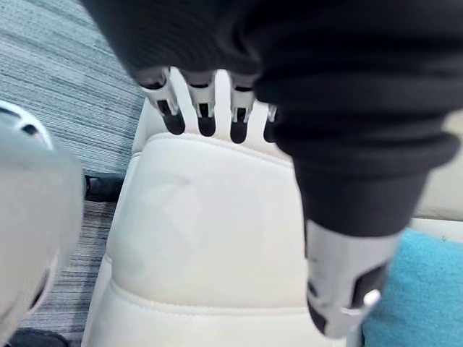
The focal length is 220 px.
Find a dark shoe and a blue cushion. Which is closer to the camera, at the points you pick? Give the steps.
Dark shoe: at (103, 186), depth ≈ 50.6 cm
Blue cushion: at (418, 314), depth ≈ 32.9 cm
Compare the depths: 32.9 < 50.6
Closer to the camera: blue cushion
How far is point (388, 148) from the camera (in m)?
0.051
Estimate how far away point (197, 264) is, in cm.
22.4
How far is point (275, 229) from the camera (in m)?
0.262
